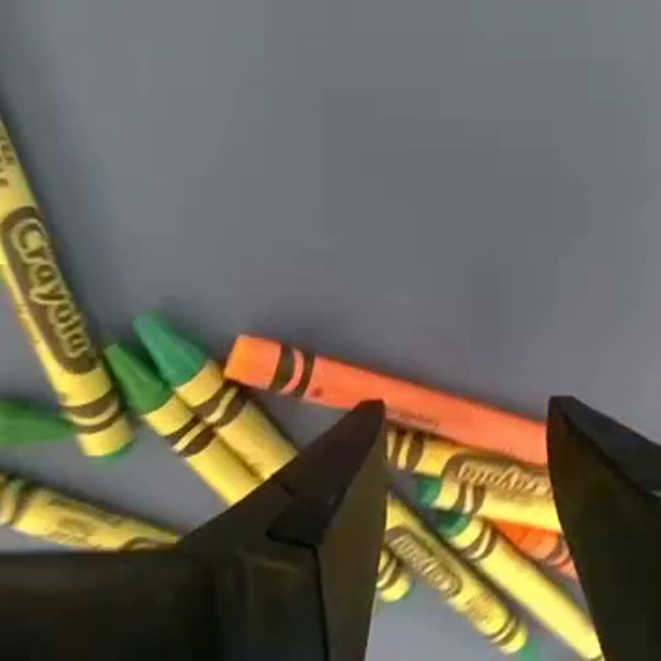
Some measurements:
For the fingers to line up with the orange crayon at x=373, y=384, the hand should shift 1.7 cm to the left.
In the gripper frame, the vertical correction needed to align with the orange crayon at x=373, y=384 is 0.6 cm up.
